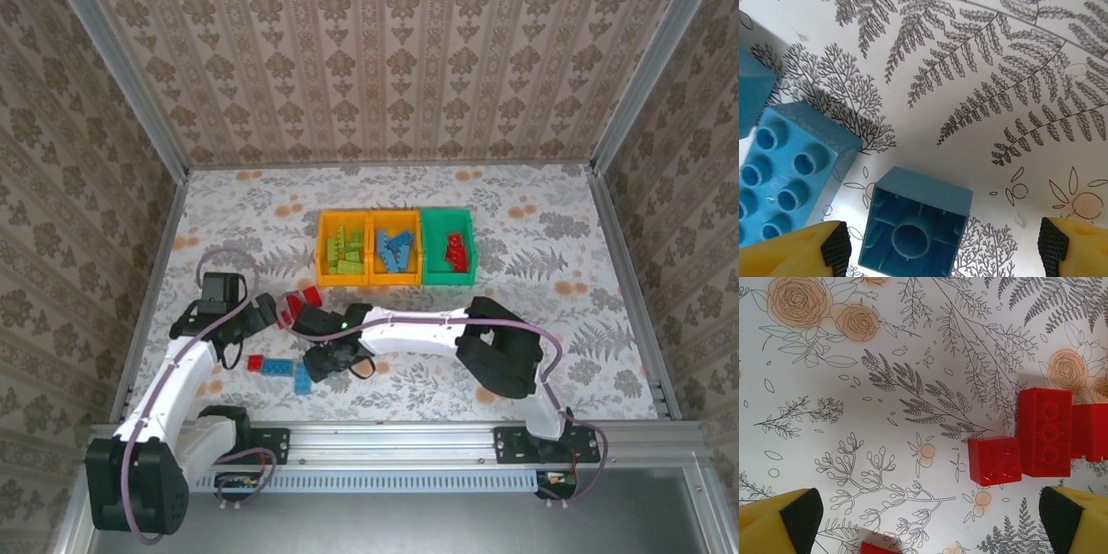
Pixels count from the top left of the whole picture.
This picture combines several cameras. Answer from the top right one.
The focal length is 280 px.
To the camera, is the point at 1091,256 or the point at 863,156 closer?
the point at 1091,256

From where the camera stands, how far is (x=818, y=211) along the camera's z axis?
0.12m

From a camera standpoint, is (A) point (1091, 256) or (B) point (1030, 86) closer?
(A) point (1091, 256)

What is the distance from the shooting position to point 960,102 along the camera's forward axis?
10.3cm

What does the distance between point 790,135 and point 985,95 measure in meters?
0.07

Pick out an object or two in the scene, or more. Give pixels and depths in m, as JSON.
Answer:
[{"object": "small blue lego", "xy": [917, 230], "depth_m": 0.102}, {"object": "longer blue lego", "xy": [783, 175], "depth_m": 0.108}]

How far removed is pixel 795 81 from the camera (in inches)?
4.62

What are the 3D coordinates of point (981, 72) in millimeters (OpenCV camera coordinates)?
(21, -23, 99)

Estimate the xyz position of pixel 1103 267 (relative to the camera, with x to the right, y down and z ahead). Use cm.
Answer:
(3.9, 2.8, 5.9)

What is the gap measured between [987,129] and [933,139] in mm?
21

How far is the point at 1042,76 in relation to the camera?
0.09 meters

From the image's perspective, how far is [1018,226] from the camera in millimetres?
109

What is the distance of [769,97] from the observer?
122 mm

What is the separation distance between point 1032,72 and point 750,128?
0.11 metres

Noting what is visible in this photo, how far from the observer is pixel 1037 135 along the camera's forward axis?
0.325 ft

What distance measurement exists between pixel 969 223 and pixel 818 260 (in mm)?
59

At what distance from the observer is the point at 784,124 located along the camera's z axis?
10.3 centimetres
